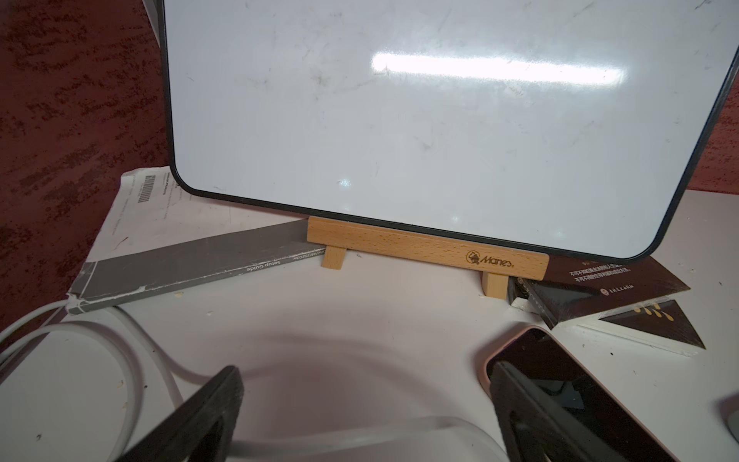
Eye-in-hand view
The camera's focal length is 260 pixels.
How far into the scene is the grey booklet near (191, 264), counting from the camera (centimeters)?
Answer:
23.0 centimeters
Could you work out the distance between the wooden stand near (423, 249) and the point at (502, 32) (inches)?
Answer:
6.1 inches
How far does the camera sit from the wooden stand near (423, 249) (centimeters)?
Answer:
20.7 centimeters
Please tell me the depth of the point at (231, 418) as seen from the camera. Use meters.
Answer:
0.087 meters
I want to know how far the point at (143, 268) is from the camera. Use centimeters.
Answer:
22.2 centimeters
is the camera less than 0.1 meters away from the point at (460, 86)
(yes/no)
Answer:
no
